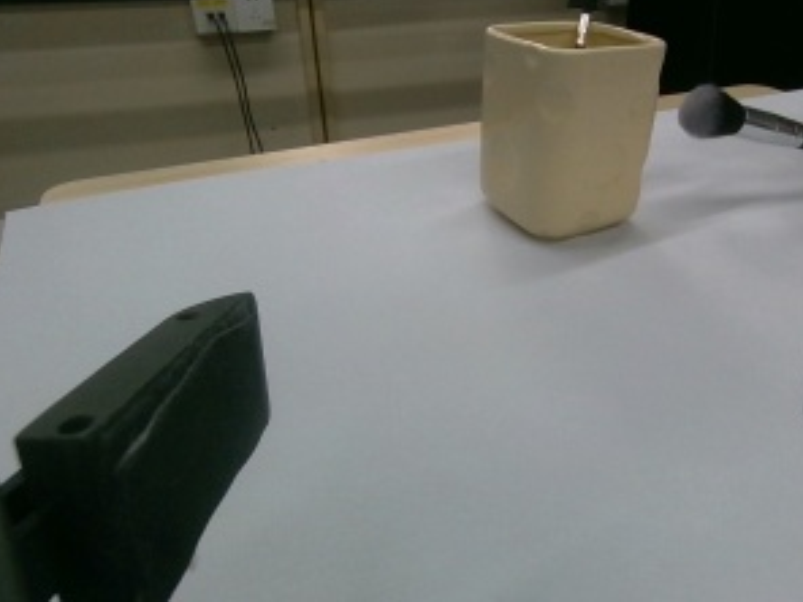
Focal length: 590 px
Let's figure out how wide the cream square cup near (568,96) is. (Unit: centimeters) 9.7 cm
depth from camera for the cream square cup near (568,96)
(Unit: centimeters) 29.6 cm
